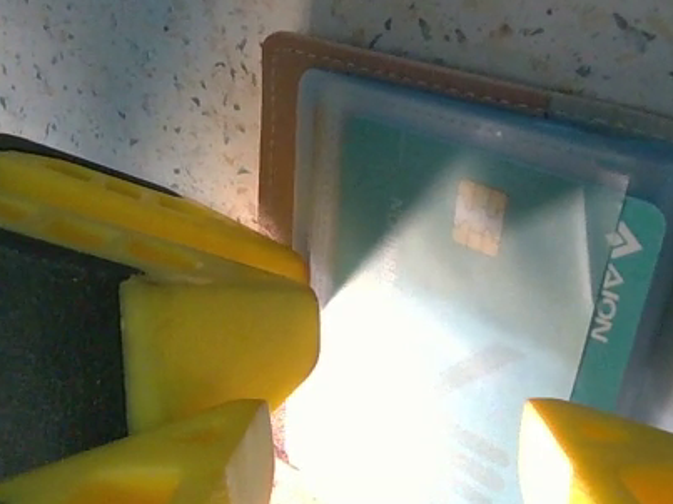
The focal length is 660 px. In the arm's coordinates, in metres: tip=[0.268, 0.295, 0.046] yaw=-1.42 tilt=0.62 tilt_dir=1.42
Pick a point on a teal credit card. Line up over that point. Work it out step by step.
Teal credit card: pixel (466, 271)
Going straight down, the gripper lands at: (471, 359)
Error right in the image: about -0.002 m
Error up in the image: about 0.015 m
Image right, in the arm's axes = (cos(yaw), sin(yaw)) = (cos(-1.42), sin(-1.42)) = (0.150, -0.989)
Image up, in the arm's axes = (-sin(yaw), cos(yaw)) = (0.989, 0.150)
Move = error right * image right + error up * image up = -0.002 * (0.150, -0.989) + 0.015 * (0.989, 0.150) = (0.015, 0.004) m
Goal = tip + move = (0.268, 0.295) + (0.015, 0.004) = (0.283, 0.299) m
Distance to move = sqrt(0.015^2 + 0.004^2) = 0.016 m
Lined up already (within 0.02 m)? 0.016 < 0.02, so yes
